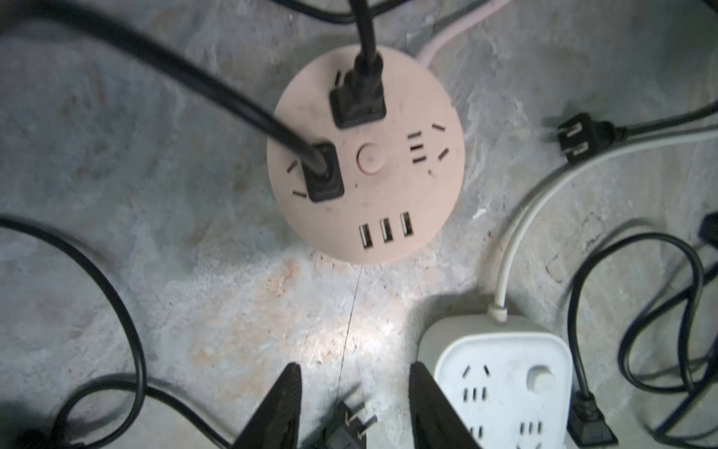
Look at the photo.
1. you're the gripper. is the round peach socket hub at [393, 195] less than 4 inches from your fingertips? (Y/N)
Y
2. distance gripper fingertips→the square white socket hub at [500, 361]? In inches, please.
about 4.5 inches
